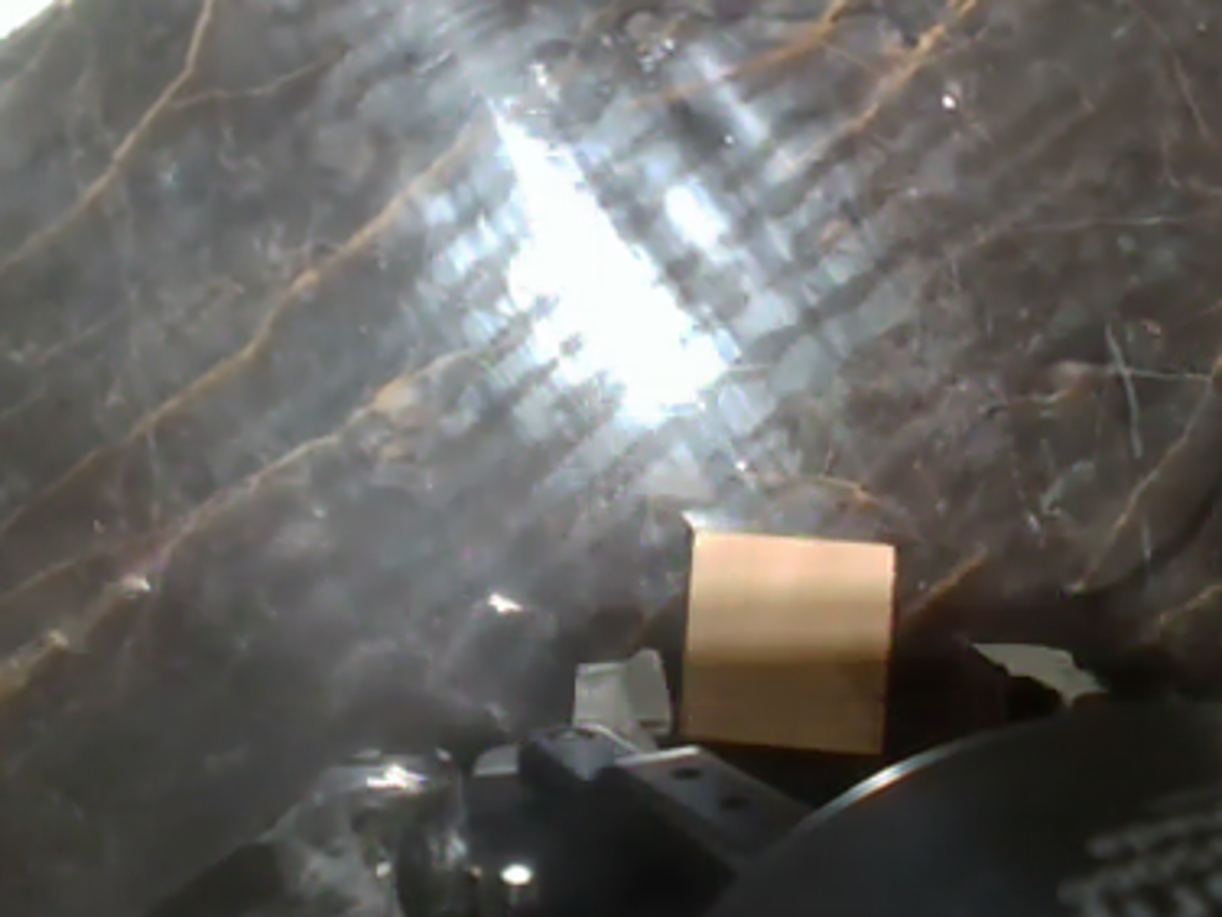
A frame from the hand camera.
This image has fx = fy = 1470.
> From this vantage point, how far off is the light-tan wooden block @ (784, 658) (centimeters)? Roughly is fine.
21 cm
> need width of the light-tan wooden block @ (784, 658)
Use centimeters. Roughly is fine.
3 cm
